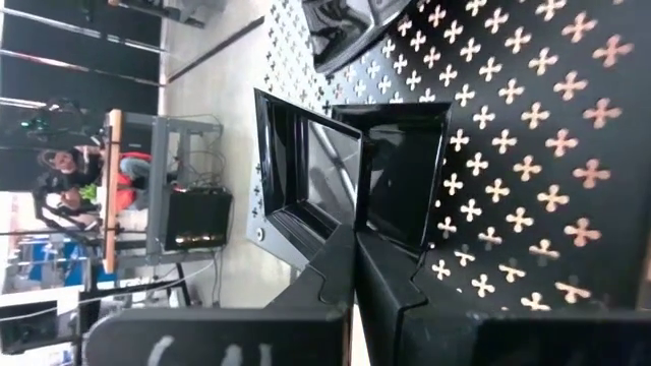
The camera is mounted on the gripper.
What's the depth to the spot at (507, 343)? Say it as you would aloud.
four centimetres
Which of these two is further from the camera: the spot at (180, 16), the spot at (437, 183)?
the spot at (180, 16)
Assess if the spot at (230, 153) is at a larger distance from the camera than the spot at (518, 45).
yes
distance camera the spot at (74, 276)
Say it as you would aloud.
three hundred eighty-one centimetres
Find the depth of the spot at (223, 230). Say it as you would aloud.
two hundred seventy-five centimetres
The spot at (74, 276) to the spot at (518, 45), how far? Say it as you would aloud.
four hundred ninety centimetres
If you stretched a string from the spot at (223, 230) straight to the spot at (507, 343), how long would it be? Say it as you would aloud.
two hundred eighty-eight centimetres
